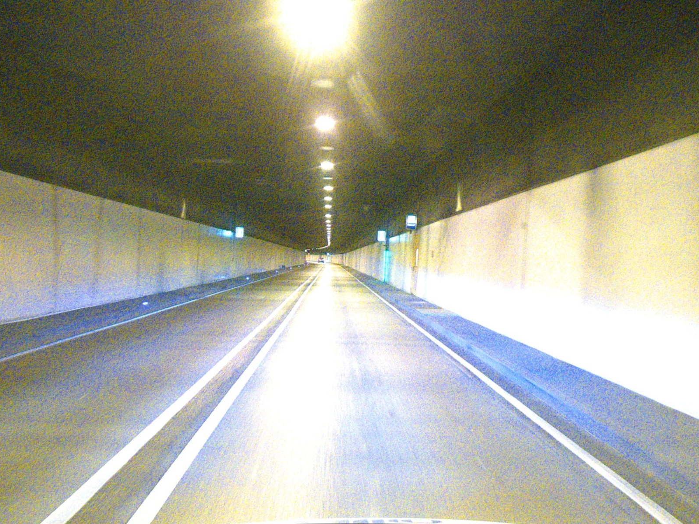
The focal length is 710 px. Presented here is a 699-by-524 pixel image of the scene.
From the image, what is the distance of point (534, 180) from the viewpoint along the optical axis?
12.4 meters

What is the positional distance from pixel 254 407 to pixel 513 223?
26.0 feet

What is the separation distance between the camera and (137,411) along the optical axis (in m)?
7.11

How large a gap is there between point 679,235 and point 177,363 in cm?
680

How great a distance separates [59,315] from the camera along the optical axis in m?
15.8

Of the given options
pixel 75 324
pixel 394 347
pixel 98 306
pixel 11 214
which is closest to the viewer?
pixel 394 347

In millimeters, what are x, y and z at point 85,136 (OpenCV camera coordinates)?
(-6380, -2890, 17034)

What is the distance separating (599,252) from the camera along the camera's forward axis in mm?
9324

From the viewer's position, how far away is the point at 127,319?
17.5 meters

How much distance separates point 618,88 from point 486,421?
15.1ft

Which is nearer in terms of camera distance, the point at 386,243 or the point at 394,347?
the point at 394,347

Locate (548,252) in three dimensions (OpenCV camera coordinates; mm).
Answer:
(3247, -151, 11506)

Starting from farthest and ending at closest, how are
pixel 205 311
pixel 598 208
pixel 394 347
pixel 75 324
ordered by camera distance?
pixel 205 311 → pixel 75 324 → pixel 394 347 → pixel 598 208

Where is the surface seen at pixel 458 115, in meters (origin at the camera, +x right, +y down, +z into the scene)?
(2.67, -3.43, 17.31)

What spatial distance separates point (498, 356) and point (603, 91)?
152 inches

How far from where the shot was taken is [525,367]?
940 centimetres

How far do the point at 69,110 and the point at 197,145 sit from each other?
6.94 m

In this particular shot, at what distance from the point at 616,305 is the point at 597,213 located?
138cm

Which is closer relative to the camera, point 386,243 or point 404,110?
point 404,110

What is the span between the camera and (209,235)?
3474 cm

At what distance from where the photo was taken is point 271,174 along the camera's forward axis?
30.4 meters

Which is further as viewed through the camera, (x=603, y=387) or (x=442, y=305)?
(x=442, y=305)

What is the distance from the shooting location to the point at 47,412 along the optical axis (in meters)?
6.97
